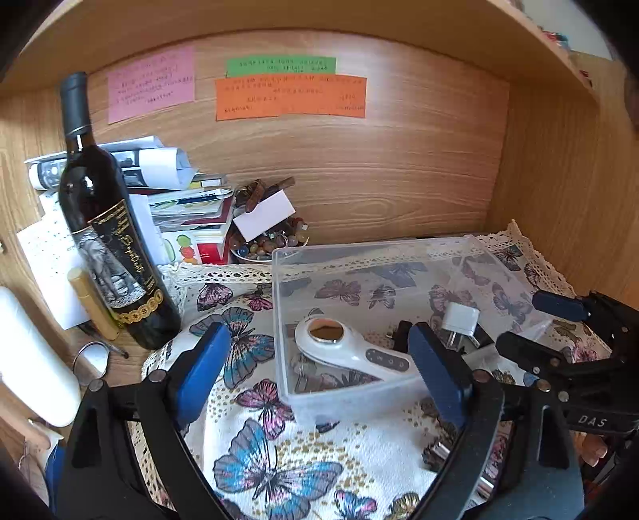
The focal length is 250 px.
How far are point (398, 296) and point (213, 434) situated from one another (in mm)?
258

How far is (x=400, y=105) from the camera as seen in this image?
1.003 ft

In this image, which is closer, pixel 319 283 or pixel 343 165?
pixel 319 283

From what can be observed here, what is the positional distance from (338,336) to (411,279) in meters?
0.17

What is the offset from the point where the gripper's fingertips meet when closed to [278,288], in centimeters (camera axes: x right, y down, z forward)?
(-3.4, -1.0, 7.2)

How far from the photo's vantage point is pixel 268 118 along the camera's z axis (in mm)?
289

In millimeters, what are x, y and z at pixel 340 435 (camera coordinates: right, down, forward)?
(17, 141, 158)

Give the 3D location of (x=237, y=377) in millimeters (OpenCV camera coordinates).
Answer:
(-77, 110, 198)

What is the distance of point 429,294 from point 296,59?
0.36 metres

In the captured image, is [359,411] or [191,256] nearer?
[359,411]

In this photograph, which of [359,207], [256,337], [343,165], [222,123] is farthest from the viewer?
[359,207]

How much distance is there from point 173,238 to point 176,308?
0.279ft

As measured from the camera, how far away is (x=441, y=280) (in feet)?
1.06

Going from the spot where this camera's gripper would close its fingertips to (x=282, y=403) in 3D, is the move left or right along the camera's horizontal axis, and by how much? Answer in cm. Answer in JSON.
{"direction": "left", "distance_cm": 3.2}

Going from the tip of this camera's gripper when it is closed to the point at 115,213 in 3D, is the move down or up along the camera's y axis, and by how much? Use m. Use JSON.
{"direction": "up", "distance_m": 0.072}

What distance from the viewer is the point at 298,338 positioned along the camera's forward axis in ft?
0.67

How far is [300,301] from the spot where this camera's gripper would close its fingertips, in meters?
0.16

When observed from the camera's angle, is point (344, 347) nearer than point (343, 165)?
Yes

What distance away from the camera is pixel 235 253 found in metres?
0.30

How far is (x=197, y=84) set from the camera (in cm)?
23.4

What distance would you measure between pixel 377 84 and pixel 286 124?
14.7 cm

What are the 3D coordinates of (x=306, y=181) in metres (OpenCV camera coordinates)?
(-0.021, -0.114, 0.353)

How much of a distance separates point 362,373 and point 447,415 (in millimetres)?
152

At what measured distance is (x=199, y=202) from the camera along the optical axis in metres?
0.23

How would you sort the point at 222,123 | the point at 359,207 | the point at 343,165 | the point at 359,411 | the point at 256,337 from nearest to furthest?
1. the point at 359,411
2. the point at 256,337
3. the point at 222,123
4. the point at 343,165
5. the point at 359,207

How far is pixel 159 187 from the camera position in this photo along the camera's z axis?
21.5cm

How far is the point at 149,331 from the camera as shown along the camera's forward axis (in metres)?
0.20
